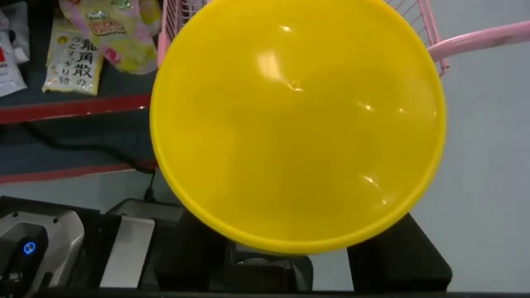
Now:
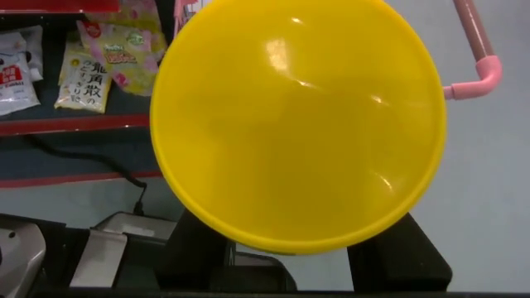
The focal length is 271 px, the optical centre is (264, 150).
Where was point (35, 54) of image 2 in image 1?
[19, 33]
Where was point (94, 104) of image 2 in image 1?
[85, 86]
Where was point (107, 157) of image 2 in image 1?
[112, 147]
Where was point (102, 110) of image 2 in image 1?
[94, 92]
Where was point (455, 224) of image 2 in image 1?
[499, 210]
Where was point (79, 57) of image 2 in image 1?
[66, 34]
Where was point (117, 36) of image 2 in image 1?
[101, 2]
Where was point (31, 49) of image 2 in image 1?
[14, 27]
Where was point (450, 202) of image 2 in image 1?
[492, 185]
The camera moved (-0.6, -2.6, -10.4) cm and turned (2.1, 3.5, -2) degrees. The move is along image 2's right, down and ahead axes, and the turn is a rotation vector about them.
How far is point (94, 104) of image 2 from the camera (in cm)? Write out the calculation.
Same point in image 1: (85, 86)
Lens distortion: small
Without the rotation = (85, 86) rotated by (-2.1, -3.5, 2) degrees = (64, 87)
Shift in x = 64 − 94 = -30 px
Pixels from centre = 64 − 264 = -200 px
Depth = (focal length × move right − pixels from centre × move ahead) ÷ shift = (271 × (-0.6) − (-200) × (-10.4)) ÷ (-30) = (-162.6 − 2080) ÷ (-30) = -2242.6 ÷ (-30) = 74.8 cm
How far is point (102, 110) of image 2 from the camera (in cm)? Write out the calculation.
Same point in image 1: (94, 92)
Lens distortion: small
Without the rotation = (94, 92) rotated by (-2.1, -3.5, 2) degrees = (74, 94)
Shift in x = 74 − 102 = -28 px
Pixels from centre = 74 − 264 = -190 px
Depth = (focal length × move right − pixels from centre × move ahead) ÷ shift = (271 × (-0.6) − (-190) × (-10.4)) ÷ (-28) = (-162.6 − 1976) ÷ (-28) = -2138.6 ÷ (-28) = 76.4 cm
